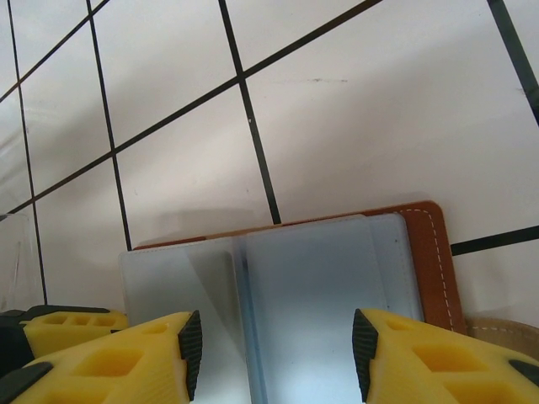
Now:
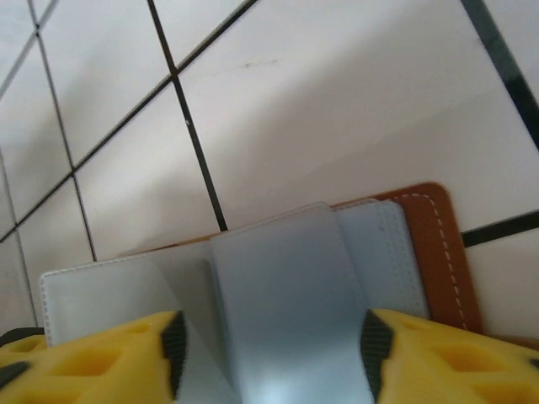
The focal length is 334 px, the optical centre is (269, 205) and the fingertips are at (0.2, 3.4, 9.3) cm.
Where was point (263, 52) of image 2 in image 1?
[333, 71]
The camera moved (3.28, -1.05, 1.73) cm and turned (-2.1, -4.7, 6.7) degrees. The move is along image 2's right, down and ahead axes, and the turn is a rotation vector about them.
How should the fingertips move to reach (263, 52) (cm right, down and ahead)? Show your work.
Same point in image 1: (333, 71)
Lens distortion: small
With the camera's turn undone = (333, 71) rotated by (2.1, 4.7, -6.7) degrees = (346, 46)
Disparity in x = 346 − 263 = 83 px
Pixels from centre = 346 − 269 = 77 px
Depth = (focal length × move right − pixels from centre × move ahead) / disparity = (334 × 3.28 − 77 × 1.73) / 83 = (1095.52 − 133.21) / 83 = 962.31 / 83 = 11.6 cm
Right of the camera = (x − centre x) × depth / focal length = (263 − 269) × 11.6 / 334 = -0.2 cm
Down from the camera = (y − centre y) × depth / focal length = (52 − 205) × 11.6 / 334 = -5.3 cm
Offset = (right, down, depth) − fingertips = (-0.2, -5.3, 11.6) − (0.2, 3.4, 9.3) = (-0.4, -8.7, 2.3) cm
Would the fingertips close on that exact spot? no
